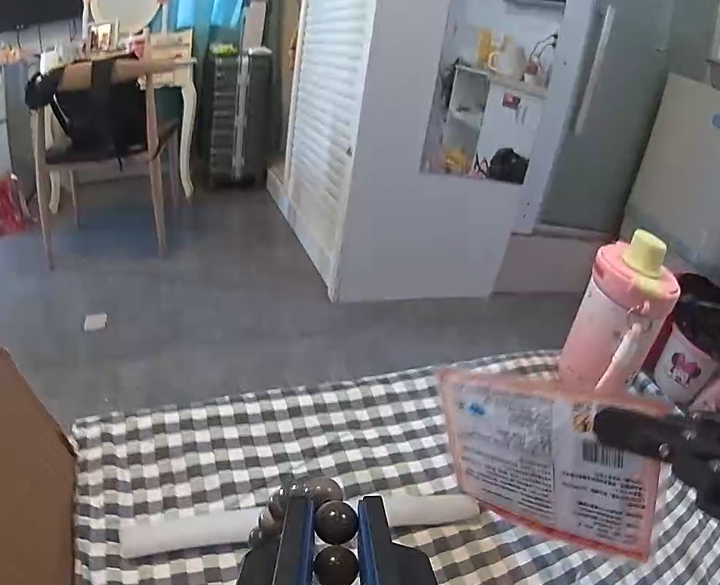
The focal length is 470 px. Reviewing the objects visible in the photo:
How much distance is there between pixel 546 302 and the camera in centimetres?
175.3

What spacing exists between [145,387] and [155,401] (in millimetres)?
61

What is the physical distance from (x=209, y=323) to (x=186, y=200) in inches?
42.04

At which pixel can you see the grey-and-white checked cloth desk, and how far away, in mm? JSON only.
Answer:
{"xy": [214, 451], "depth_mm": 290}

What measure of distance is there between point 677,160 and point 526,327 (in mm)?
950

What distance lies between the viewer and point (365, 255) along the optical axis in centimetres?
141.8

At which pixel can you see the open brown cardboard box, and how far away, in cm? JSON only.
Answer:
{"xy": [3, 481], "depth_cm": 16.1}

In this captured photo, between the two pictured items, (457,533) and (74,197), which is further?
(74,197)

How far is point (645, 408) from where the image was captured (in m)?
0.18

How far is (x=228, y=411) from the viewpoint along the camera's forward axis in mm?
318

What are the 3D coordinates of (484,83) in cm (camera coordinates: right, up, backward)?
(36.0, 62.6, -123.6)

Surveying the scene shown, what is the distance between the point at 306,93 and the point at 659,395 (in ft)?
5.27

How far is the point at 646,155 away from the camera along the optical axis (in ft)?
5.26

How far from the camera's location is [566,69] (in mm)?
1303

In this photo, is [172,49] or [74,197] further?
[172,49]

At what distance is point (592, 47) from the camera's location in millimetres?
1286

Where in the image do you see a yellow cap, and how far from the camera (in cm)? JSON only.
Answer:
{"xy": [645, 253], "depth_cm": 34.2}

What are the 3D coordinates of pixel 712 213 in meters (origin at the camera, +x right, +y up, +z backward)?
(1.301, 0.378, -1.356)

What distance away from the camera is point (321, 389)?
1.171 feet

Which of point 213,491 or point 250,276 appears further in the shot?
point 250,276
